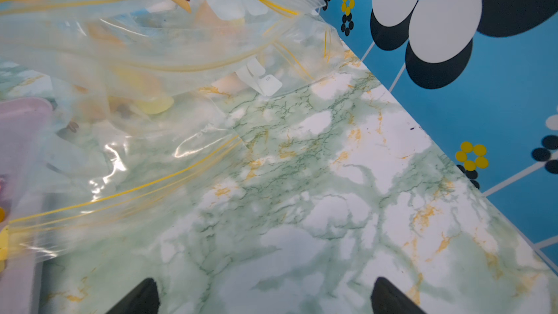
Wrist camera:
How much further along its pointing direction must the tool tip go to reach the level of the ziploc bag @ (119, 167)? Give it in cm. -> The forward offset of the ziploc bag @ (119, 167) from the gripper's fingertips along the gripper's axis is 11.8 centimeters.
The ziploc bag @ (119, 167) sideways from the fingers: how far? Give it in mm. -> The side offset from the fingertips to the ziploc bag @ (119, 167) works out to 130 millimeters to the left.
